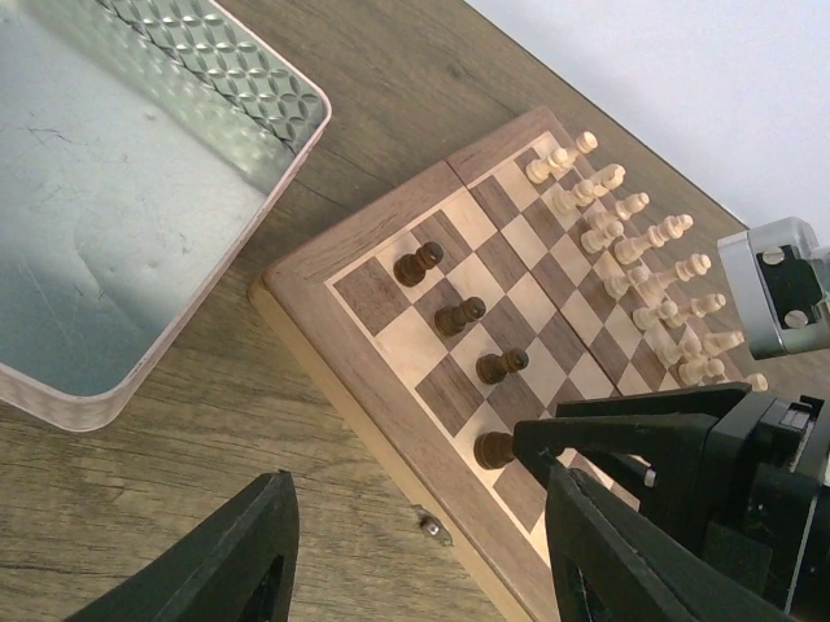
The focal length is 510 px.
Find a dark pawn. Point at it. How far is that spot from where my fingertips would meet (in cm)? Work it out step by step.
Where the fingertips would meet: pixel (423, 500), depth ≈ 9.5 cm
Dark pawn: pixel (410, 268), depth ≈ 24.8 cm
Forward = object depth - fingertip depth = 24.8 - 9.5 = 15.3 cm
Right of the fingertips ≈ -0.5 cm
Down from the fingertips ≈ -5.7 cm
Total distance = √(forward² + right² + down²) = √(15.3² + (-0.5)² + (-5.7)²) = 16.3 cm
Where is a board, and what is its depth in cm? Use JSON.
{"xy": [402, 382], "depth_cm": 23.7}
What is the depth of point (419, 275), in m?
0.250
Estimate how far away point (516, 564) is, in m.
0.237
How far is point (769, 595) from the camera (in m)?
0.129
